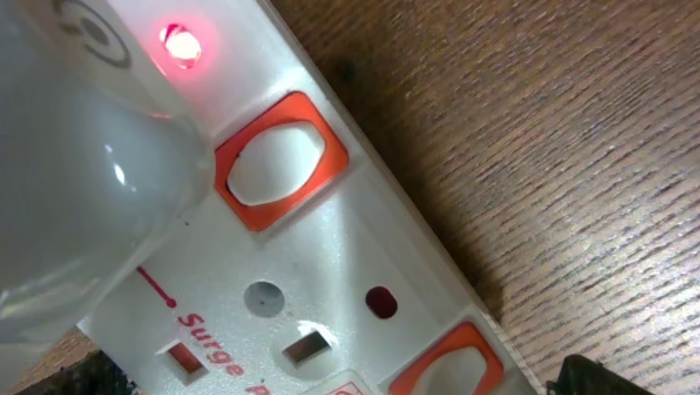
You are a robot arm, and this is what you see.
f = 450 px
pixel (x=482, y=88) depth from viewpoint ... 0.09 m.
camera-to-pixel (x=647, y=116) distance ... 0.09 m.
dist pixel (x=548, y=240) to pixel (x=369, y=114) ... 0.05 m.
